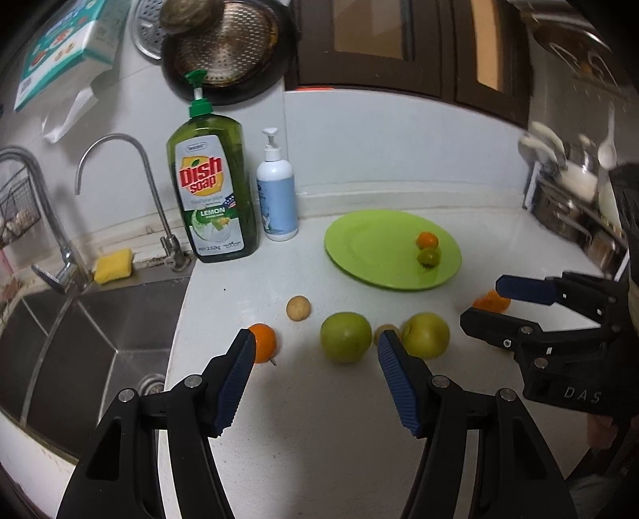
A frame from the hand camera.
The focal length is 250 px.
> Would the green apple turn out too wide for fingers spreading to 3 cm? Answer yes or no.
Yes.
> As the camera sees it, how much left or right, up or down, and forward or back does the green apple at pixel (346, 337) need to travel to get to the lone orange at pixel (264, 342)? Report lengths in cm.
left 7.5, down 0.8, forward 0.9
